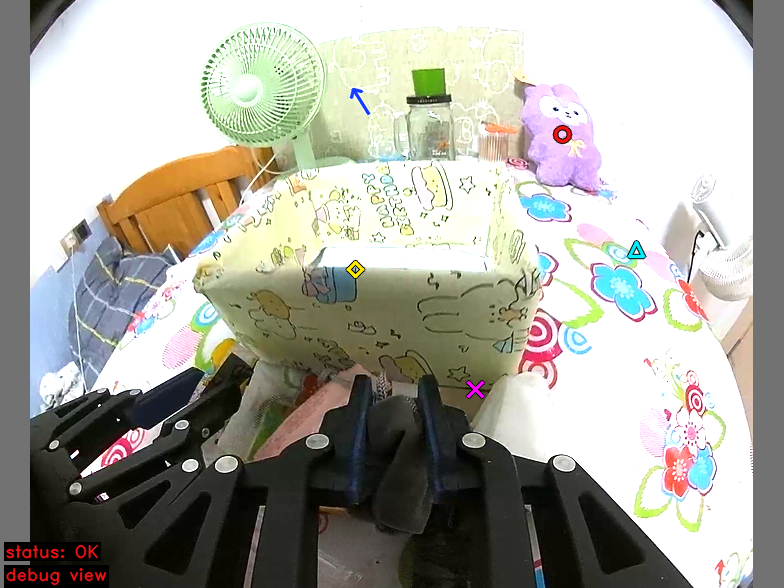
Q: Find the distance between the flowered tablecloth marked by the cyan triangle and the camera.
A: 10.7 inches
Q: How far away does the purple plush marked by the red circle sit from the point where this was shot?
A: 14.6 inches
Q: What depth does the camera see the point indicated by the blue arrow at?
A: 19.5 inches
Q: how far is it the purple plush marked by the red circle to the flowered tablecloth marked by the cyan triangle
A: 9.0 inches
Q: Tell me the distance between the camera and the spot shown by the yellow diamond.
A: 5.0 inches
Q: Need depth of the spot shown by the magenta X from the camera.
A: 6.9 inches
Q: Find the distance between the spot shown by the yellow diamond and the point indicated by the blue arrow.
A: 21.7 inches
